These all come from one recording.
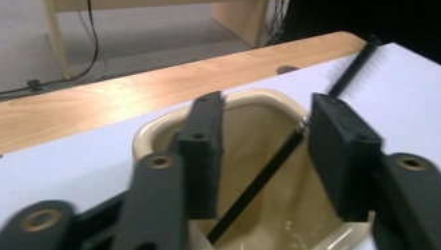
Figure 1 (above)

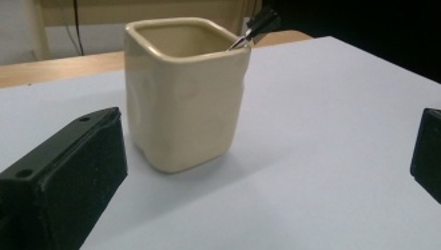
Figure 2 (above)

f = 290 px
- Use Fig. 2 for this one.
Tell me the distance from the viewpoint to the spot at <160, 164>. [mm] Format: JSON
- {"value_mm": 244}
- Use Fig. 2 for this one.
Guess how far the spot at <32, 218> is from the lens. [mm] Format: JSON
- {"value_mm": 60}
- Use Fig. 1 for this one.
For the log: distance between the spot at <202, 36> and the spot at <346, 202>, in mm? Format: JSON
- {"value_mm": 2058}
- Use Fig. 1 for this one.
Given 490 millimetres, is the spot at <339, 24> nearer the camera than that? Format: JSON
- {"value": false}
